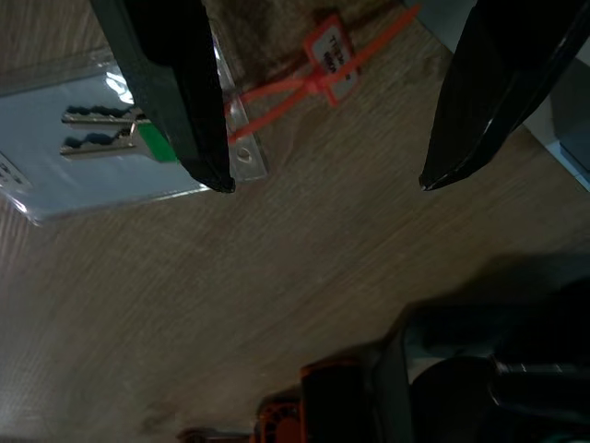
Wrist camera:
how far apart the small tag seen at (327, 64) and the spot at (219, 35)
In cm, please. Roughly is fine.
I'd say 4cm.
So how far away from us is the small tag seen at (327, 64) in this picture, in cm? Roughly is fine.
Around 13cm.
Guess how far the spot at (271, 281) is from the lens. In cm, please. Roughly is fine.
The spot at (271, 281) sits about 23cm away.
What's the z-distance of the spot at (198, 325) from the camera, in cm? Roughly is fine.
About 27cm.
